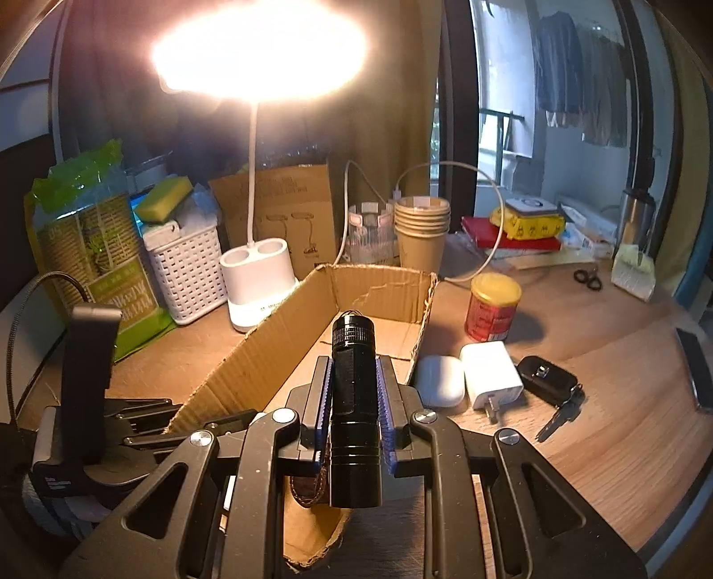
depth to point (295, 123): 0.367 m
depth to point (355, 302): 0.319 m
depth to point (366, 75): 0.344 m
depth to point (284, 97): 0.337 m
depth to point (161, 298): 0.313 m
